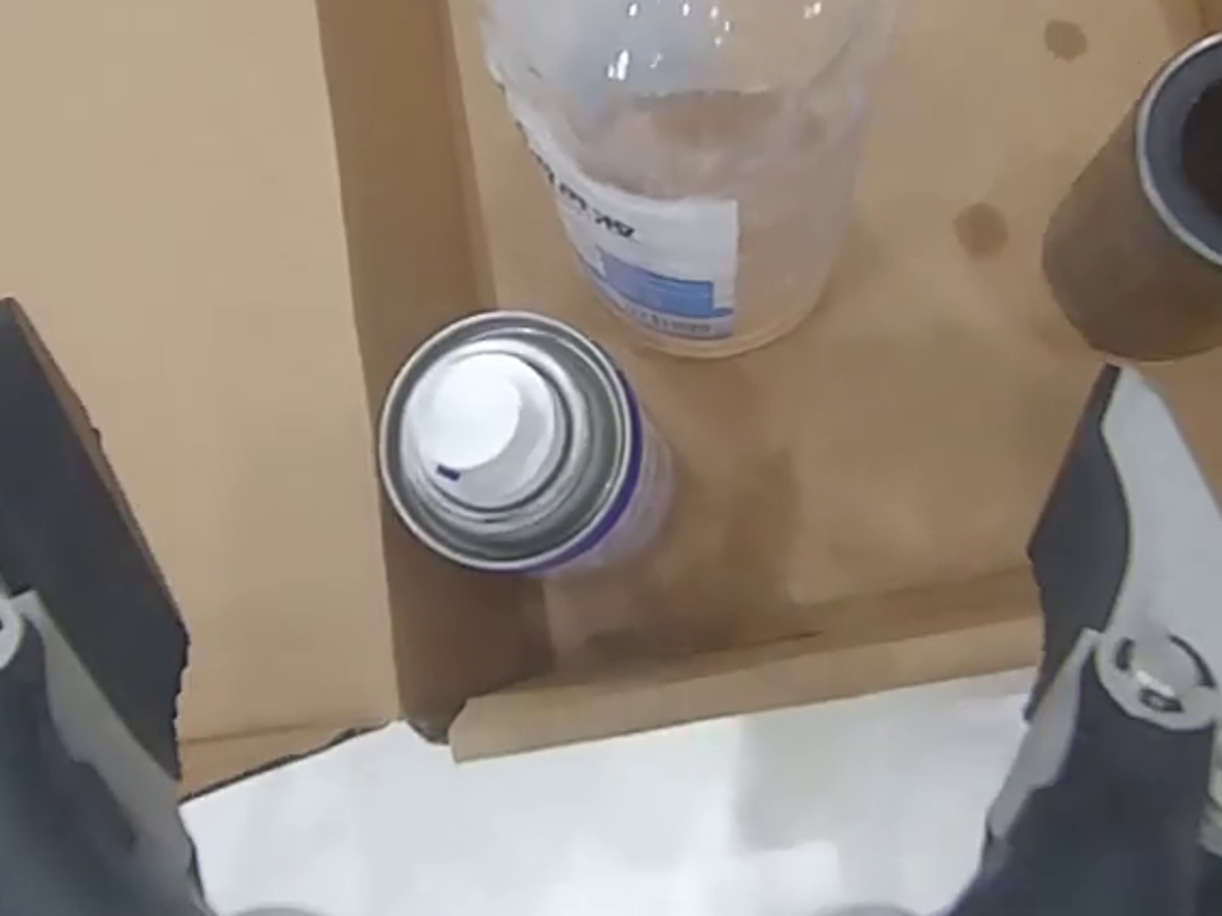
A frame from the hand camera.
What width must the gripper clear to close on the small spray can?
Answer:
Maybe 4.5 cm.
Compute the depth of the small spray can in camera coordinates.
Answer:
Approximately 15.6 cm.
